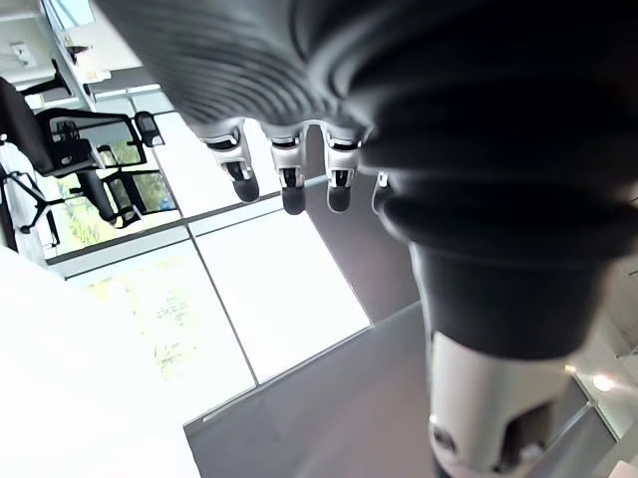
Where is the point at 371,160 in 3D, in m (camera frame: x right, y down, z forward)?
(0.009, -0.019, 0.064)

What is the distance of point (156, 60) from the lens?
0.215 ft

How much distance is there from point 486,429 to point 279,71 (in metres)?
0.093

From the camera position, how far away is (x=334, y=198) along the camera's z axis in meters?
0.199

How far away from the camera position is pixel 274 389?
7.012ft

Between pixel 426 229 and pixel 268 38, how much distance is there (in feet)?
0.169

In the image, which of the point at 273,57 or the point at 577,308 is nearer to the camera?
the point at 577,308

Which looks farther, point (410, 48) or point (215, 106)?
point (215, 106)

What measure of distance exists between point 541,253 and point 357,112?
0.048 metres

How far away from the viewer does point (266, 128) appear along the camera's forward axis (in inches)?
3.82

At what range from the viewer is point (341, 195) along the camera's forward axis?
0.636 feet

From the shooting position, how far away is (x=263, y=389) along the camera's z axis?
83.40 inches

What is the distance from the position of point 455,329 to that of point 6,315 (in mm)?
636

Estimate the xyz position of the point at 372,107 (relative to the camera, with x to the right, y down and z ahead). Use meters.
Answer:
(0.010, -0.030, 0.064)

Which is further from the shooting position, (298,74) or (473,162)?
(298,74)

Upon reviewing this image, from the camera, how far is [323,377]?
2239 mm

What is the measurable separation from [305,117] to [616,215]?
76mm

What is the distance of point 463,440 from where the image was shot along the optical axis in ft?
0.212

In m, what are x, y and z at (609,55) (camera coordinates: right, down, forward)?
(0.034, -0.023, 0.035)

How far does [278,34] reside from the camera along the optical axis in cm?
6.2

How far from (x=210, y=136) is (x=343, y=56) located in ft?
0.189
